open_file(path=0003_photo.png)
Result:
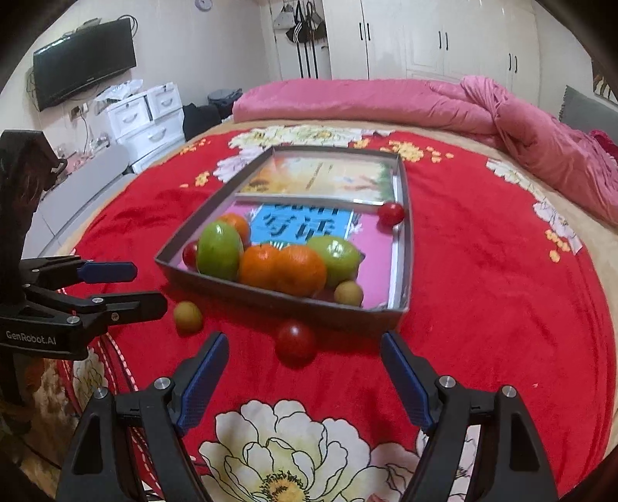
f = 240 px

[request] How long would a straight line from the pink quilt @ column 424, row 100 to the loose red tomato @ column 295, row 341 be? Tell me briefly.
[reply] They're about 775 mm apart.
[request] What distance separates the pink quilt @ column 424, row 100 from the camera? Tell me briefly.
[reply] 523 mm or so.
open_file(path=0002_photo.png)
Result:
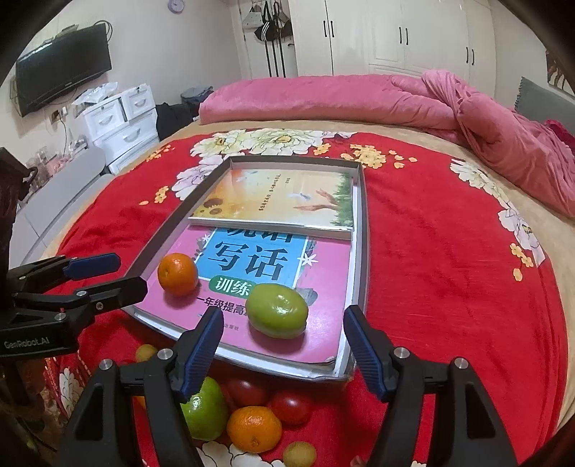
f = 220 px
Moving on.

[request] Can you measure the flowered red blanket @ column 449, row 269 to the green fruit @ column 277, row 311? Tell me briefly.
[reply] Estimated: 186 mm.
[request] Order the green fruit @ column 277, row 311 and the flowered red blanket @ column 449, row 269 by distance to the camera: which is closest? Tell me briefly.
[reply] The green fruit is nearer the lens.
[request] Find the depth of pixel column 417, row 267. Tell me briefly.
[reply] Maybe 197 mm.
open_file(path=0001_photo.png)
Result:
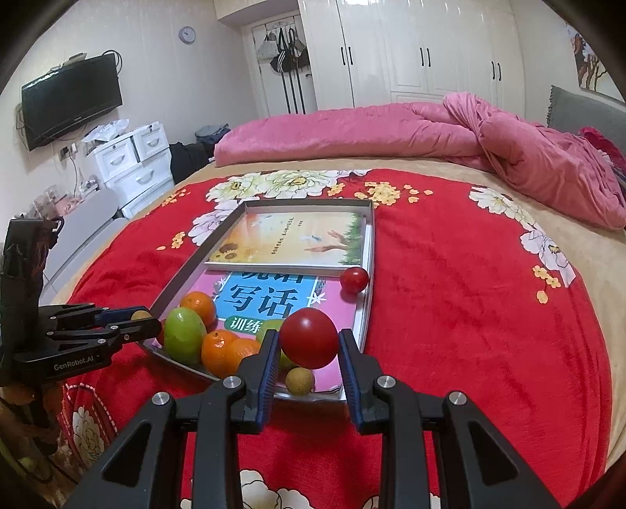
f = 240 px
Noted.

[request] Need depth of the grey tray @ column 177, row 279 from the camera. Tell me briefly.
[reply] The depth is 268 mm.
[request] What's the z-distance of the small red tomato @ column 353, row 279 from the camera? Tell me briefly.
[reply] Its depth is about 237 mm.
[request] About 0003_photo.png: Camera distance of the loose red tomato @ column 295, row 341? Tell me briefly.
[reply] It's 155 mm away.
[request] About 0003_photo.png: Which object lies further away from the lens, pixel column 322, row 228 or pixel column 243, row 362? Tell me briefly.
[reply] Pixel column 322, row 228 is the farther one.
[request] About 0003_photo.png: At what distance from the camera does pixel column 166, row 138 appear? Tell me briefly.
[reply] Depth: 1164 mm.
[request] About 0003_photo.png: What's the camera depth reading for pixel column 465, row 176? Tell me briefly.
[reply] The depth is 299 mm.
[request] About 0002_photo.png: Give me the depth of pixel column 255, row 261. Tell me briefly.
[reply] The camera is 224 mm from pixel column 255, row 261.
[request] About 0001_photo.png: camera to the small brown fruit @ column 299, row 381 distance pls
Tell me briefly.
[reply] 163 mm from the camera.
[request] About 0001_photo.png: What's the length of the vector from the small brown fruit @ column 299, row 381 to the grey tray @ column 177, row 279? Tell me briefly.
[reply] 203 mm or so.
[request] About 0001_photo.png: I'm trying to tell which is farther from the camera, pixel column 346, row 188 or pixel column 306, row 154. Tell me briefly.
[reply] I'd go with pixel column 306, row 154.
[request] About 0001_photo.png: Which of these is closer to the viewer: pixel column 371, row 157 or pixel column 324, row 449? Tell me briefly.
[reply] Pixel column 324, row 449 is closest.
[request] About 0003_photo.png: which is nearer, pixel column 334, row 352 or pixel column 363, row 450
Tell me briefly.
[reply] Pixel column 363, row 450 is nearer the lens.
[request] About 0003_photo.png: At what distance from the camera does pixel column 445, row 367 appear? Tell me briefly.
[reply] About 135 mm.
